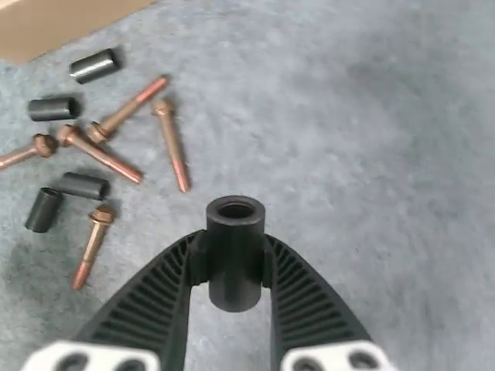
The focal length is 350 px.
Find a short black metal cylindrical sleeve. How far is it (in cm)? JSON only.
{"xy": [234, 239], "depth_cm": 11.5}
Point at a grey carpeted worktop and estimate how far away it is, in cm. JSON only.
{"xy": [387, 117], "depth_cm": 26.8}
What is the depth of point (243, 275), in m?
0.121
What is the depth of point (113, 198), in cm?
29.1
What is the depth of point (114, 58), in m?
0.276
